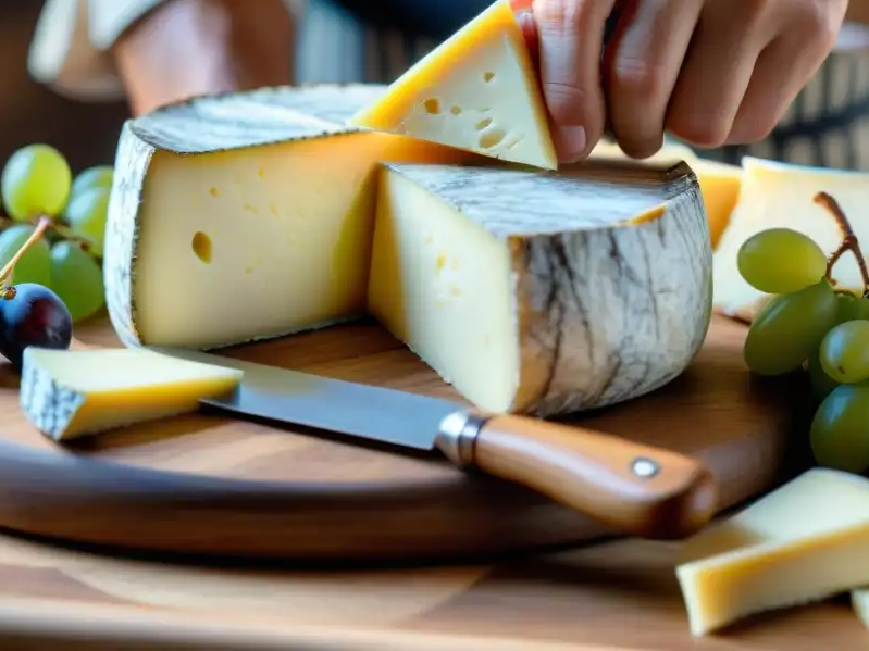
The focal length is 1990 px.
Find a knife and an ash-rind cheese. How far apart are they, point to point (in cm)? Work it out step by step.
Knife: at (491, 448), depth: about 51.1 cm
Ash-rind cheese: at (309, 246), depth: about 63.7 cm
Difference across the image: about 7.3 cm
Depth difference = 63.7 - 51.1 = 12.6 cm
Straight-line distance = sqrt(difference across the image^2 + depth difference^2) = sqrt(7.3^2 + 12.6^2) = 14.6 cm
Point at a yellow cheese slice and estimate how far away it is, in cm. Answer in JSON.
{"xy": [797, 549], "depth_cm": 48.5}
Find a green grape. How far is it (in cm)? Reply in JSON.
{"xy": [790, 329], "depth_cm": 56.2}
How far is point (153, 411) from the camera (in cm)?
55.4
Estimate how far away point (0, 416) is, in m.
0.555
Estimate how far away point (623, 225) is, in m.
0.553
